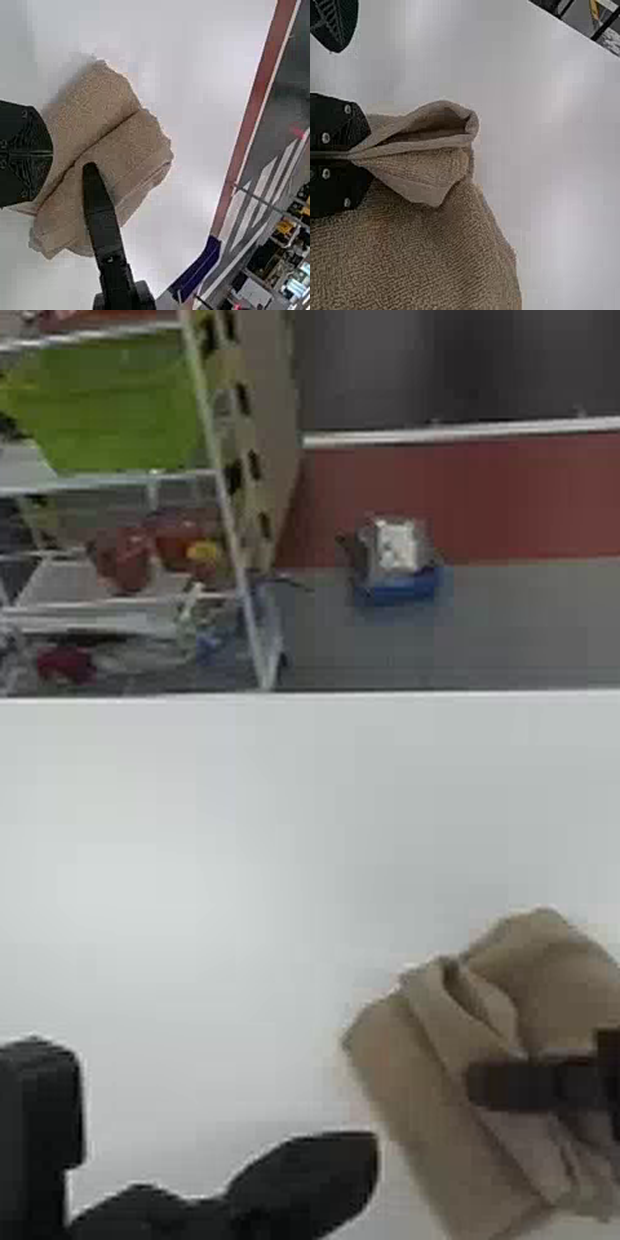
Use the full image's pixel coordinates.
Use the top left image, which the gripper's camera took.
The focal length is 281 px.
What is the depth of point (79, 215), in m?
0.283
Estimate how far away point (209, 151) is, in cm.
57.4
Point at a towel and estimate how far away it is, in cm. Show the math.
Position in the image: (98, 109)
Opposite edges: (33, 221), (140, 105)
Span in pixels = √((140 - 33)² + (221 - 105)²) = 158 px
True span ≈ 16.6 cm
Depth = focal length × true span / span in pixels = 281 × 16.6 / 158 = 29.5 cm
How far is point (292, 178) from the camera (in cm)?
687.1
